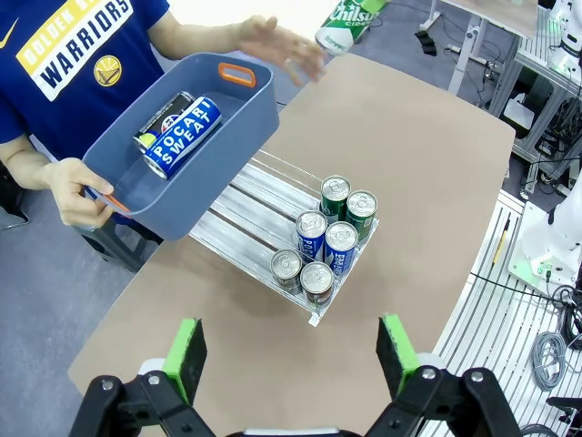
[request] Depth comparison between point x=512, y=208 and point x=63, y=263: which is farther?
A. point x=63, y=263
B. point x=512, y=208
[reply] A. point x=63, y=263
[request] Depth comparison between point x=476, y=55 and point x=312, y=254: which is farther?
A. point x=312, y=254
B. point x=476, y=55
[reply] B. point x=476, y=55
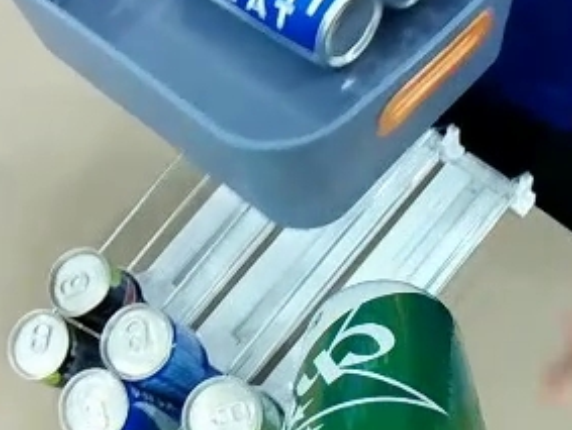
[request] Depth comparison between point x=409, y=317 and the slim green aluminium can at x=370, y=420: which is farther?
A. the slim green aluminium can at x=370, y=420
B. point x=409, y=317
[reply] B. point x=409, y=317
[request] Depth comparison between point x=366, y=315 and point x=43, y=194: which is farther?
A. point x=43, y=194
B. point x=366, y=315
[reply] A. point x=43, y=194
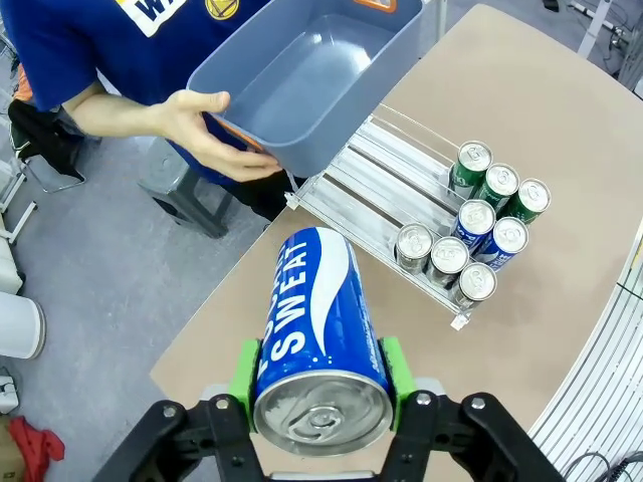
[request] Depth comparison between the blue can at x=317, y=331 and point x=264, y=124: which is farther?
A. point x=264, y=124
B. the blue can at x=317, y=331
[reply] A. point x=264, y=124
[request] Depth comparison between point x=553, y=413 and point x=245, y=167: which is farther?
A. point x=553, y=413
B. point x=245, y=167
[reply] A. point x=553, y=413
